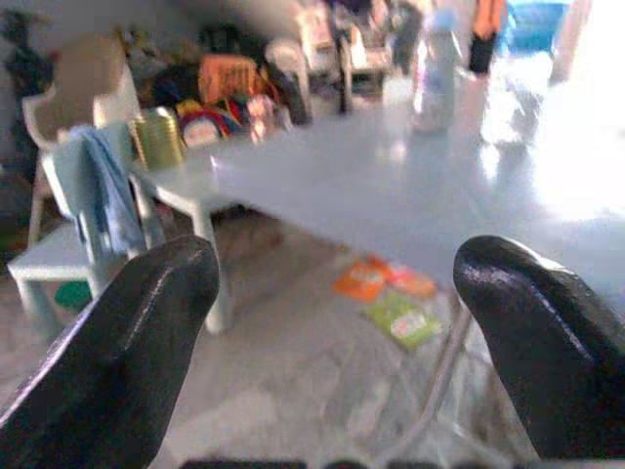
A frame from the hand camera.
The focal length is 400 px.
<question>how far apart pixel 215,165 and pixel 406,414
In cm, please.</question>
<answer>80.3 centimeters</answer>
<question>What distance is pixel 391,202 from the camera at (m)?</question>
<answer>0.328 meters</answer>
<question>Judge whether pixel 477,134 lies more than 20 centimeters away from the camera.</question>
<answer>Yes</answer>
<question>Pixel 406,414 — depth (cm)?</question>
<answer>95.8 centimeters</answer>
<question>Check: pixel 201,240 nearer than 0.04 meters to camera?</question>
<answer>No</answer>
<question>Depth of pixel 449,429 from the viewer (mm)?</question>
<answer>920 millimeters</answer>
